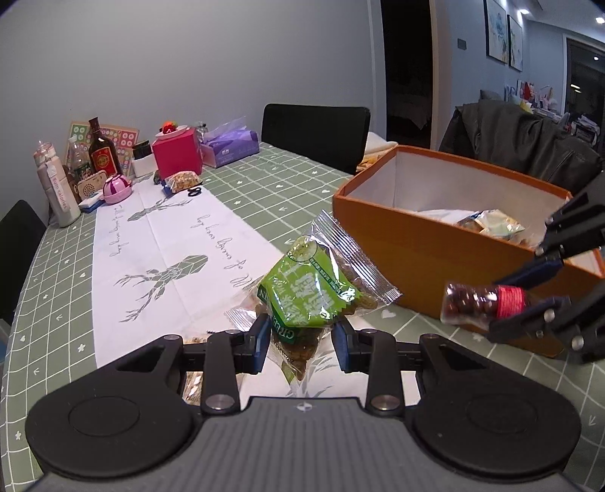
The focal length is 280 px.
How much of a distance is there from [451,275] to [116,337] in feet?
1.28

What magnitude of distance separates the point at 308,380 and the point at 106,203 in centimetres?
75.8

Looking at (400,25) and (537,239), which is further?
(400,25)

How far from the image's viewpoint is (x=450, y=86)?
5.902ft

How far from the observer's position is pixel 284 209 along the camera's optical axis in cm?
50.4

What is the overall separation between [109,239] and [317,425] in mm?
606

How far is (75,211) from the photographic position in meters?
0.60

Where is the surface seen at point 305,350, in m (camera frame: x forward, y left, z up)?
(0.148, -0.001, -0.053)

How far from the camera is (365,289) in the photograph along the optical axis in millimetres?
144

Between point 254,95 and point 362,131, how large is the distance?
1.821 feet

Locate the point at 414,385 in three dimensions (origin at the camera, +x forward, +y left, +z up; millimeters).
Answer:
(223, -102, -121)

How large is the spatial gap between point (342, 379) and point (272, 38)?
1184mm

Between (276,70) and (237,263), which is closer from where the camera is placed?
(237,263)

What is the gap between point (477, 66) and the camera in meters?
1.86

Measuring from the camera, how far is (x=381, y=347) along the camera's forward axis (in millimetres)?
92

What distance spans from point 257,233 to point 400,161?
25.8 centimetres

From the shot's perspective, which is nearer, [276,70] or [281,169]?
[281,169]

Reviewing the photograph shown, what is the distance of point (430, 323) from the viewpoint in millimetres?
277

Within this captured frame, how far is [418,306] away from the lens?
286mm

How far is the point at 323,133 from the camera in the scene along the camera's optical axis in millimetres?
768

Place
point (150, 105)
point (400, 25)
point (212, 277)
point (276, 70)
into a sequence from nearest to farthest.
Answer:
point (212, 277)
point (150, 105)
point (276, 70)
point (400, 25)

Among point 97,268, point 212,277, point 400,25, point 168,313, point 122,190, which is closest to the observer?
point 168,313

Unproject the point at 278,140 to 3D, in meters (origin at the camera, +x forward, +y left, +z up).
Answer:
(0.885, 0.082, 0.371)
